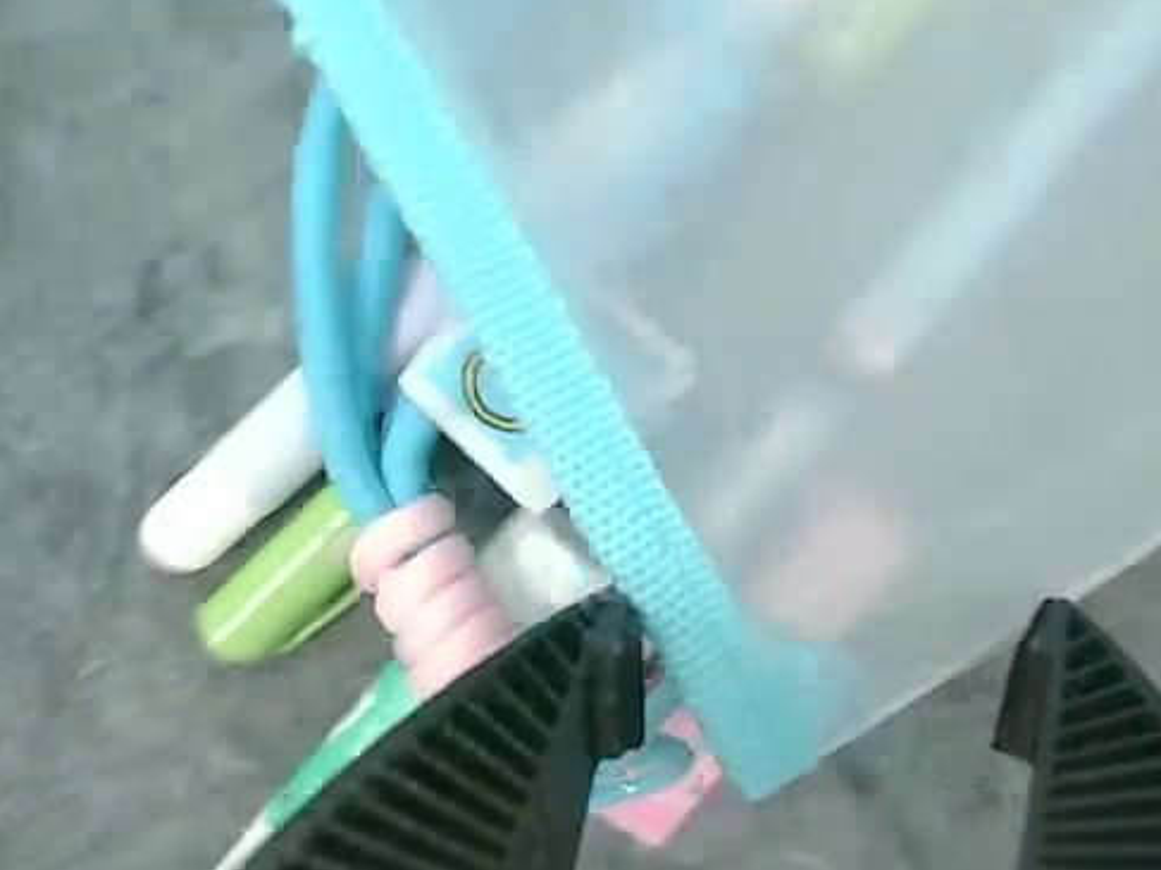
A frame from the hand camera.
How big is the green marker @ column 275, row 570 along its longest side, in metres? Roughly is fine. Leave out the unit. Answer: 0.03
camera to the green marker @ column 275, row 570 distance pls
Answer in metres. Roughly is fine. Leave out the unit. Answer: 0.15
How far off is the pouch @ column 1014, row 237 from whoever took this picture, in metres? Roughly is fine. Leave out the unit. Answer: 0.16
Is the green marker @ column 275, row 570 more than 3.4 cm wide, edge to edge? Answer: no
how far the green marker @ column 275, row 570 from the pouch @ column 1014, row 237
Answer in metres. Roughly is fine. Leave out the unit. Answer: 0.11
